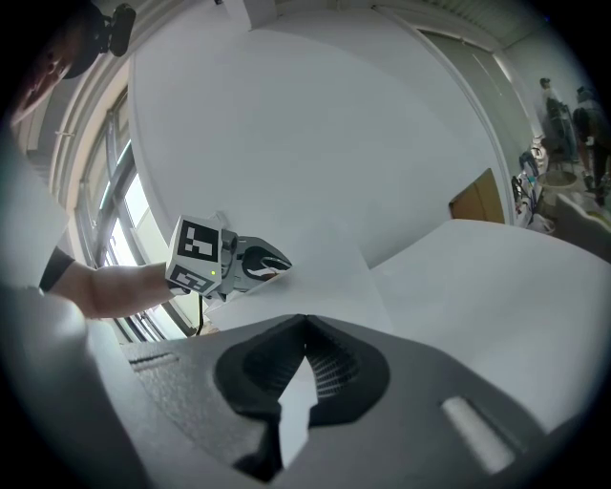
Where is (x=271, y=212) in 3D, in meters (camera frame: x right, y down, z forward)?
(-0.153, -0.140, 0.628)

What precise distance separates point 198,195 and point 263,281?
698 millimetres

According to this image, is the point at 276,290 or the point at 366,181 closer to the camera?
the point at 276,290

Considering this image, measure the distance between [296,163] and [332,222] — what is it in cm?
30.4

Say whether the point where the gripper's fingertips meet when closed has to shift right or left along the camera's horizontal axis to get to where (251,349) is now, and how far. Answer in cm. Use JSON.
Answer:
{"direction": "left", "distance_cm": 1.8}

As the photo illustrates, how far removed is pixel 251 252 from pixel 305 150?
54.3 centimetres

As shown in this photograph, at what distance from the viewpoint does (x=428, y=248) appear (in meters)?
0.414

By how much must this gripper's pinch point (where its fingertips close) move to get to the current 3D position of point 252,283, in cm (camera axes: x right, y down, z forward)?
(-7.8, 1.1, 11.3)

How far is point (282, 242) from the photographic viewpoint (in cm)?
65.1

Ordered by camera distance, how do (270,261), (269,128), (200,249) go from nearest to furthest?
(200,249) → (270,261) → (269,128)

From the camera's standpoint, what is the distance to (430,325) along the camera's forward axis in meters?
0.214

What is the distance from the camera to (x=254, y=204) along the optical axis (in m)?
0.624

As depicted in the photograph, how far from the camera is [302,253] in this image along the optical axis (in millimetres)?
656

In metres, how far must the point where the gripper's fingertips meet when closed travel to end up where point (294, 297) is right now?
0.113

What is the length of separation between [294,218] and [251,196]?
22.3 cm

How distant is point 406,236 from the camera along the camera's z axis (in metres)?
0.626

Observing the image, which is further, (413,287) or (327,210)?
(327,210)

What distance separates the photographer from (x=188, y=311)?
47.46 inches

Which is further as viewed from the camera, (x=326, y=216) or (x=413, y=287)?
(x=326, y=216)

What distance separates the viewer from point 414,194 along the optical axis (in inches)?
23.70

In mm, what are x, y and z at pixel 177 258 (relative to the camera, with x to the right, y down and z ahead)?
(-156, 18, 141)

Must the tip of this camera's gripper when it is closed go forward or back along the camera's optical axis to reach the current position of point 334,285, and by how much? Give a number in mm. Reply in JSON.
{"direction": "forward", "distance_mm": 97}

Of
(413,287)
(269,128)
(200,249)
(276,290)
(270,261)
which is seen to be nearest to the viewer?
(200,249)

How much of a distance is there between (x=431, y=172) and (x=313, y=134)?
648 millimetres

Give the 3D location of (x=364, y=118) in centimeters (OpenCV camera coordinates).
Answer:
(28.3, -60.3, 53.9)

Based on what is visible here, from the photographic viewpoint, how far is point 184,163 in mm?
591

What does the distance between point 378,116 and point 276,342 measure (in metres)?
0.912
